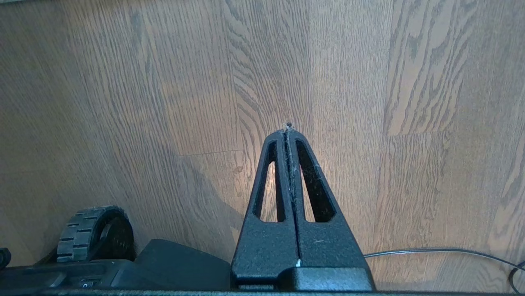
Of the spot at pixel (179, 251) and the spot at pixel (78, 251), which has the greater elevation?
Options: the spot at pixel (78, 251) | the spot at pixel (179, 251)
the spot at pixel (78, 251)

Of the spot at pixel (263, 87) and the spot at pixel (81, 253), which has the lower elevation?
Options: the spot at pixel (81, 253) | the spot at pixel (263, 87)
the spot at pixel (263, 87)

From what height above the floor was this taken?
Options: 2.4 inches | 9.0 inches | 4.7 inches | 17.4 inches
17.4 inches

